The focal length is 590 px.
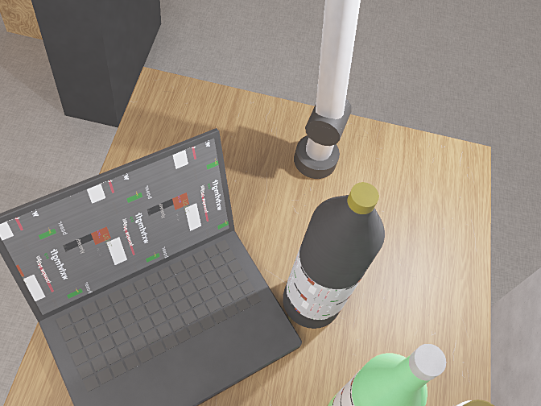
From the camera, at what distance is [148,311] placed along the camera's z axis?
833 mm

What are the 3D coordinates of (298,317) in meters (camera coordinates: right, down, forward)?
(0.040, 0.164, 0.845)

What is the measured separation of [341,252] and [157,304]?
31.5 centimetres

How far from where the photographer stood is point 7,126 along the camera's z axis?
202.9 centimetres

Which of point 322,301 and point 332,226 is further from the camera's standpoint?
point 322,301

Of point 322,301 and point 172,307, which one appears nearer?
point 322,301

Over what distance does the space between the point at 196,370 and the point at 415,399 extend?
318mm

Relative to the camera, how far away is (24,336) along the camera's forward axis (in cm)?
168.9

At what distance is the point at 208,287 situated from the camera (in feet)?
2.830

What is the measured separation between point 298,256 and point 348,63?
26.5cm

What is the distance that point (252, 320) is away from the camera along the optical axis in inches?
33.30

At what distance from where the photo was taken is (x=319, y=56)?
236.0 cm

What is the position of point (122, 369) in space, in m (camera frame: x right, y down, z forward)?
(-0.197, 0.221, 0.790)

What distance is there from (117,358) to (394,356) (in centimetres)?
37.5

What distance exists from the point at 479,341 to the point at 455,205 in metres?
0.232

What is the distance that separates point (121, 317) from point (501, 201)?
5.448ft

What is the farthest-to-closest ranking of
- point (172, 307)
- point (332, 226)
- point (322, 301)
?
point (172, 307) → point (322, 301) → point (332, 226)

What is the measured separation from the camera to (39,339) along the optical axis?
80.9cm

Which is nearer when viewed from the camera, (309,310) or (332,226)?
(332,226)

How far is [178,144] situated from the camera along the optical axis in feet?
2.528

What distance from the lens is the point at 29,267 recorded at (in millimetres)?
750

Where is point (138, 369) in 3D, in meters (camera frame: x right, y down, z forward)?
(-0.177, 0.222, 0.794)

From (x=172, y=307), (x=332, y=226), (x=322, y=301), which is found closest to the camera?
(x=332, y=226)
